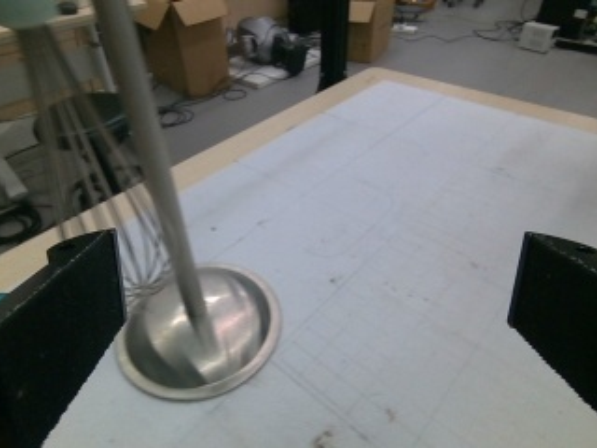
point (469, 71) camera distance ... 251 centimetres
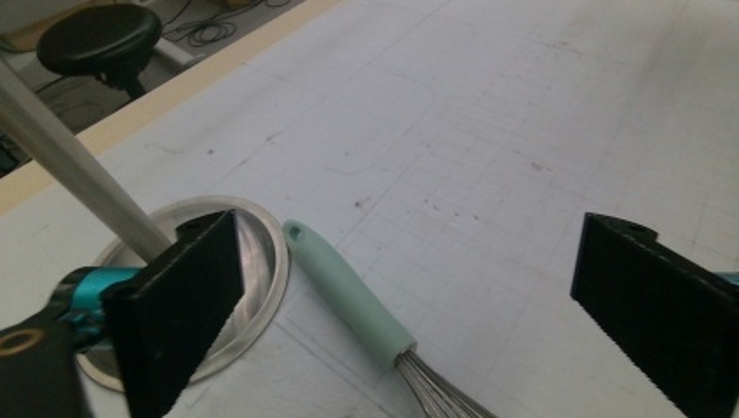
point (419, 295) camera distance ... 24 centimetres
